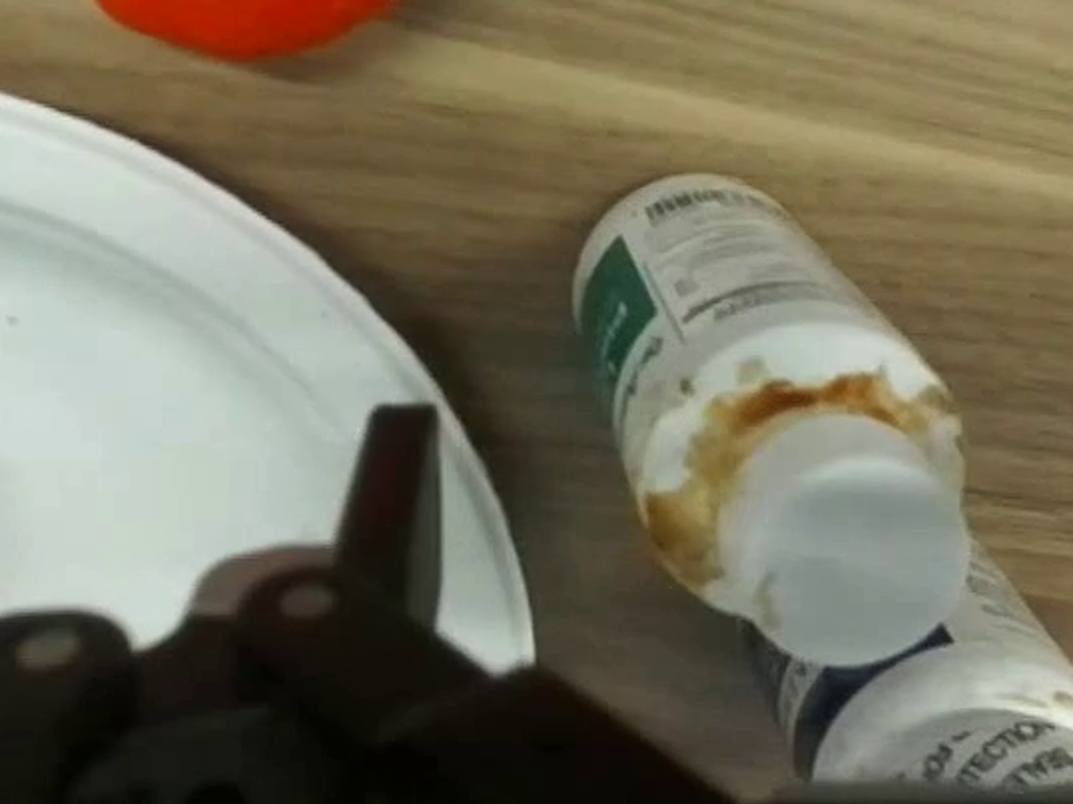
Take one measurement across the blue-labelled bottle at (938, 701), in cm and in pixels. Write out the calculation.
Actual size: about 4.3 cm
Endpoints: (794, 757), (1062, 654)
Size in pixels = sqrt((1062 - 794)^2 + (757 - 654)^2) = 287 px
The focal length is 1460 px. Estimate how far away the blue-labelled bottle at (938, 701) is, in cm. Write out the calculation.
Distance = focal length * actual size / size in pixels = 1460 * 4.3 / 287 = 21.9 cm
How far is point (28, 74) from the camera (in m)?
0.232
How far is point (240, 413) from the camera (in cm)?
24.8
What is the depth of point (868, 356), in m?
0.179
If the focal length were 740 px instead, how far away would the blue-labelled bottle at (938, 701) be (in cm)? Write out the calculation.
Distance = focal length * actual size / size in pixels = 740 * 4.3 / 287 = 11.1 cm
